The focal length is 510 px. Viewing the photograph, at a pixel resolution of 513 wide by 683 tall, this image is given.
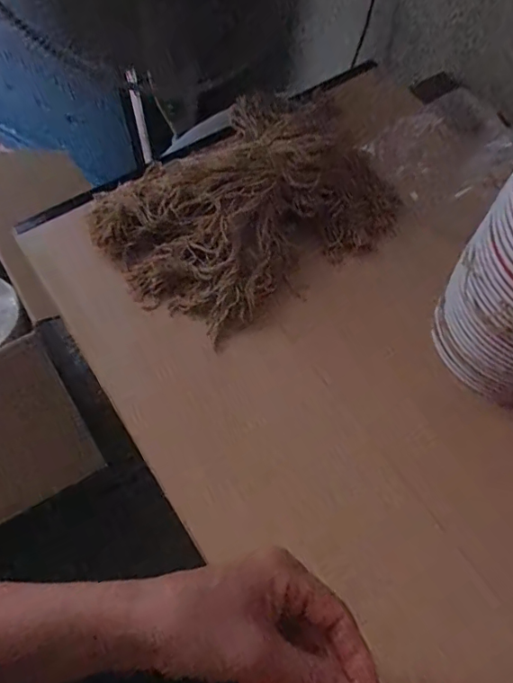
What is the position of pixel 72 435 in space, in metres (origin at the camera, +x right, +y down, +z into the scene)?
(-0.276, 0.141, 0.763)

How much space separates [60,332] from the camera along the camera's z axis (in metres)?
0.787

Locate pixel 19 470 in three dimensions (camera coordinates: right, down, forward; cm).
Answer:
(-34.5, 18.8, 73.8)

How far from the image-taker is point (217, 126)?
75.3 cm

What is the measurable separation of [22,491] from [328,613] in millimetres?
581

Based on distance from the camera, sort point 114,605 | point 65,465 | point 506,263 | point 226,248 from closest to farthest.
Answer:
point 114,605
point 506,263
point 226,248
point 65,465

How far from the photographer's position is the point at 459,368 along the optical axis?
0.528 meters

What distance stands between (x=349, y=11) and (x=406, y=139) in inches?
16.12

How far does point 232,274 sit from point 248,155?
147 mm

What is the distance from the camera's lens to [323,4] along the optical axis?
850 mm

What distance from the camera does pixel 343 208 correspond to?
1.986ft

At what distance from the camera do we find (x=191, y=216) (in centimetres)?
58.7

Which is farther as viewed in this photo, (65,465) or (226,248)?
(65,465)

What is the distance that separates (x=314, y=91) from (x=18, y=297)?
559 mm

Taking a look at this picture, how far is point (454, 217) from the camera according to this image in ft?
1.968

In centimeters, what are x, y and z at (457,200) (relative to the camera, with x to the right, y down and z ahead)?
(23.7, -16.6, 60.0)

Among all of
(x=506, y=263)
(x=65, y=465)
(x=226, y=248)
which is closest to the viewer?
(x=506, y=263)

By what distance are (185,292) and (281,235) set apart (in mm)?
127

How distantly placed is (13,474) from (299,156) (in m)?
0.590

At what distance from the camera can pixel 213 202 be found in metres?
0.577

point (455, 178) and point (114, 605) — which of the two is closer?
point (114, 605)

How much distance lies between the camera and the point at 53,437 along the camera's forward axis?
757 mm
